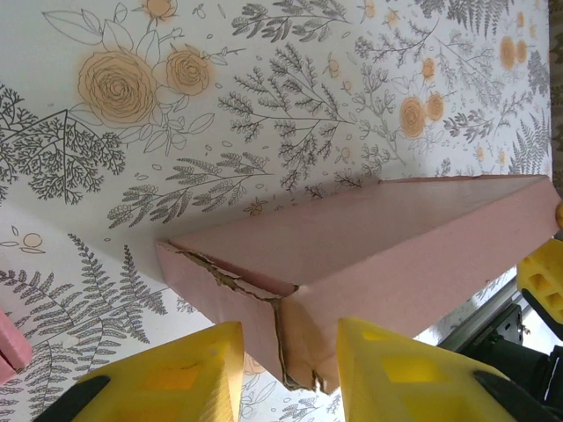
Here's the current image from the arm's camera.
Q: Along the line the hand is pointing, how far ahead of the fingertips does the paper box located at (395,237) lie (inches)? Roughly is fine.
A: 2 in.
Q: Is the paper box located at (395,237) on the gripper's line, within 1 in? True or false?
A: False.
